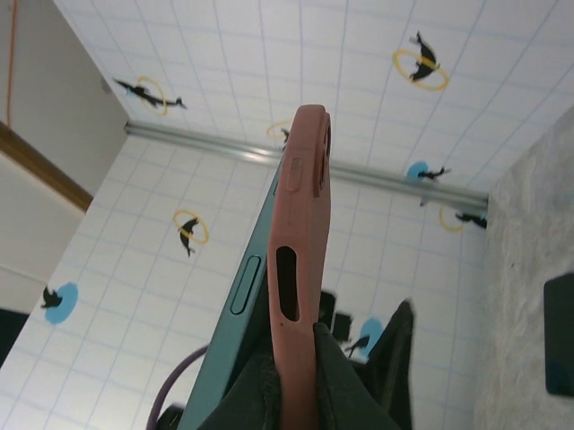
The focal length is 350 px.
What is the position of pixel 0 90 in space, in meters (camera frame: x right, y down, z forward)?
(-1.346, -0.579, 1.612)

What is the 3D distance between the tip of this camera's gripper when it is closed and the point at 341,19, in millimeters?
564

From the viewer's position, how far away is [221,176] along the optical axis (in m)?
0.915

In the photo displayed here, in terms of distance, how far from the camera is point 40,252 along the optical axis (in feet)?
6.756

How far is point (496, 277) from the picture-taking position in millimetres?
655

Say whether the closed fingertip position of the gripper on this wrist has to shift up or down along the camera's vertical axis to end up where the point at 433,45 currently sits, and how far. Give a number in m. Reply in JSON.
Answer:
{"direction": "up", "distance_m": 0.296}

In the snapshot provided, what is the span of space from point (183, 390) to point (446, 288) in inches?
23.30

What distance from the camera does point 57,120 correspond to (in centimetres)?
193.0

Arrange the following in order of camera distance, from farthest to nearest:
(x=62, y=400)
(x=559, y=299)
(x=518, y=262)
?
(x=62, y=400), (x=518, y=262), (x=559, y=299)

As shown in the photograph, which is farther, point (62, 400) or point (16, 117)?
point (16, 117)

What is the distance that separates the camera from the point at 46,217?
2.035m

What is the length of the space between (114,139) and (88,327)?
189.7cm

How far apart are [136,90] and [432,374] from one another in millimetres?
920

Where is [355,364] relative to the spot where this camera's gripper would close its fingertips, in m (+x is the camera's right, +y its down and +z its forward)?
(0.045, 0.072, 0.156)

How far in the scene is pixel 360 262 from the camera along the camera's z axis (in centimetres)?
81.0

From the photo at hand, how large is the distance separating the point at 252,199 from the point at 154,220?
0.249 meters

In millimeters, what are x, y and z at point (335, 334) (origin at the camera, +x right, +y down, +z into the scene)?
(36, 93, 274)

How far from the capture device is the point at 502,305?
607 mm

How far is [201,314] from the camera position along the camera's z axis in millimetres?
776

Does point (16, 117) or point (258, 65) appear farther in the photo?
point (16, 117)

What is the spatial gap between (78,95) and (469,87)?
7.016ft

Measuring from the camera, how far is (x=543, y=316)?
485mm

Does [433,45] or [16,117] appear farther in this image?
[16,117]

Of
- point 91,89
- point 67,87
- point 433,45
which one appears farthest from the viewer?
point 91,89

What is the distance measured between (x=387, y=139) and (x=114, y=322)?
2.381 ft

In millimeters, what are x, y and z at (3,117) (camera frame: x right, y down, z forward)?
(-1369, -466, 1654)

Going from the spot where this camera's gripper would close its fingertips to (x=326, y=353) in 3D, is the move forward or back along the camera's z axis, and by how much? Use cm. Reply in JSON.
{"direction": "back", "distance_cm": 2.1}
